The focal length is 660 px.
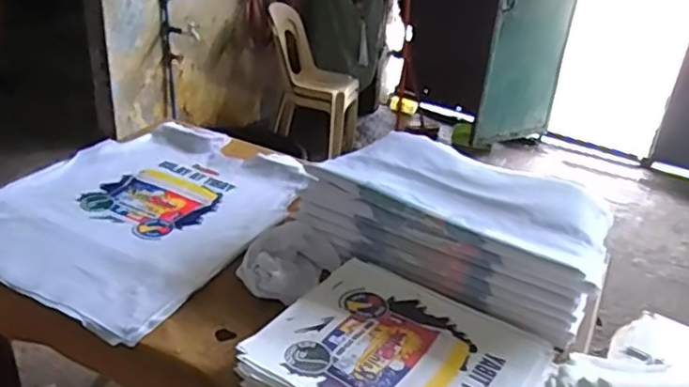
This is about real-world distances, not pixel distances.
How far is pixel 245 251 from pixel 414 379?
42.6 cm

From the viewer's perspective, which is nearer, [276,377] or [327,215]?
[276,377]

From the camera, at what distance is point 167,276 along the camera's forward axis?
3.874ft

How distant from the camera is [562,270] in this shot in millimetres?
1097

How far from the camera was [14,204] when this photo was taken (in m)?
1.363

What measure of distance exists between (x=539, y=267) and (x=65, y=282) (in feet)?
2.719

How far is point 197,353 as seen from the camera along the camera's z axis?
1.051 metres

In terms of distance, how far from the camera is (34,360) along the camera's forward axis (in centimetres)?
200.9

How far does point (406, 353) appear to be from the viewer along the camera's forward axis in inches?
40.65

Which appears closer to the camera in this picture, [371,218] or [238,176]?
[371,218]

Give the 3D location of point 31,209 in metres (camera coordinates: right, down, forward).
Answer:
(-0.649, 0.034, 1.360)

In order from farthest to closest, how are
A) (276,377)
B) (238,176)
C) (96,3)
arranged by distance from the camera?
(96,3)
(238,176)
(276,377)

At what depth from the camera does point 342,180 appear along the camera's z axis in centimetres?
125.6

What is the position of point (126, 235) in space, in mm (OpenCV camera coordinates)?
(-435, 83, 1306)

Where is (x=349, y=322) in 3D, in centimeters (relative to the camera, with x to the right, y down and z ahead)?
(0.9, 21.4, 108.6)

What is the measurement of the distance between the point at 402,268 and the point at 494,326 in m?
0.204

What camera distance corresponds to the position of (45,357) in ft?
6.565

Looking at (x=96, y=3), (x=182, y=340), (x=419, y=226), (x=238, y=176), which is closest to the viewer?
(x=182, y=340)

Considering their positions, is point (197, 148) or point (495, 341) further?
point (197, 148)

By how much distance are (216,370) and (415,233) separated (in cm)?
42.6

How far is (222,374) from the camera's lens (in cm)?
101.1

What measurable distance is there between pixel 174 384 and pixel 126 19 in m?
2.068

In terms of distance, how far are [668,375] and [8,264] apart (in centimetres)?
117.8
